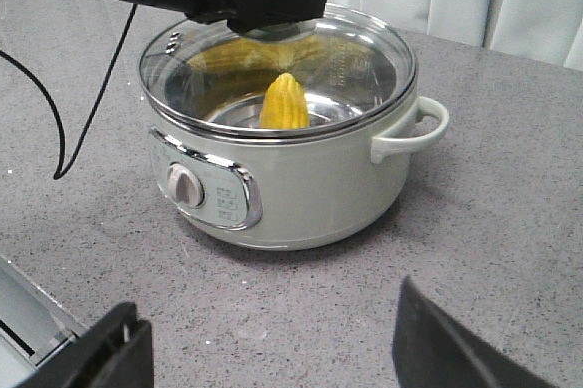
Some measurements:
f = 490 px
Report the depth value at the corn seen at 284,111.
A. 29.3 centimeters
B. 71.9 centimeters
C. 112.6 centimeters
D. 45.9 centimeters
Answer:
D. 45.9 centimeters
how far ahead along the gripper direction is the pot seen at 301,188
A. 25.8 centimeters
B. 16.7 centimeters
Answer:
A. 25.8 centimeters
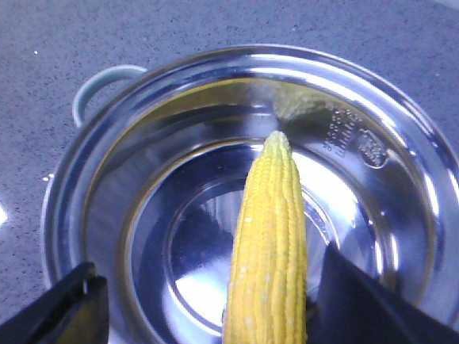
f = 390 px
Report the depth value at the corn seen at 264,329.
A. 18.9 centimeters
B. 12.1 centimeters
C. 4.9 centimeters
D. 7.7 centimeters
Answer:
A. 18.9 centimeters
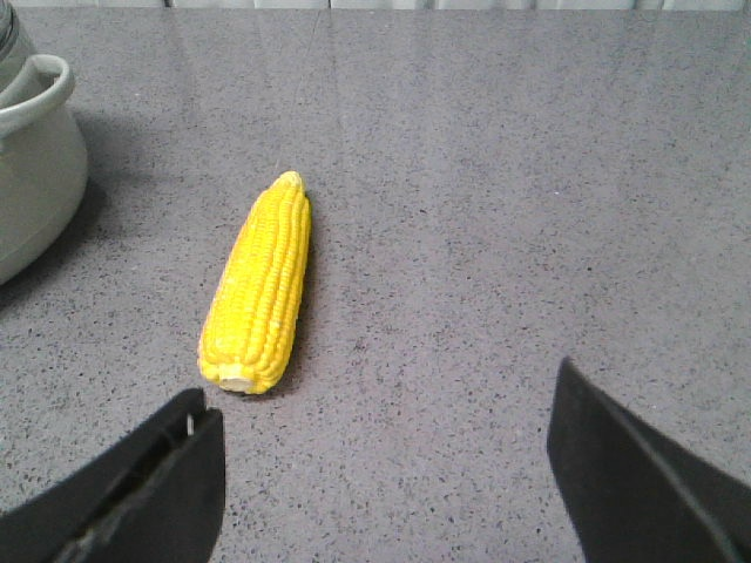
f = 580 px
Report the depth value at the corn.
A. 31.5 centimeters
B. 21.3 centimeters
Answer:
A. 31.5 centimeters
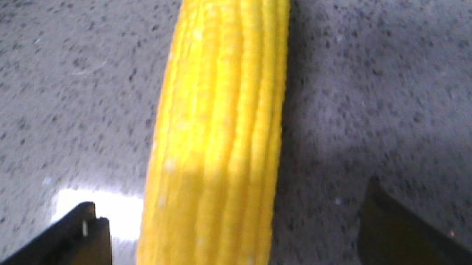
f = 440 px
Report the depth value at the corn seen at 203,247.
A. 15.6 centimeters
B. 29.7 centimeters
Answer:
A. 15.6 centimeters
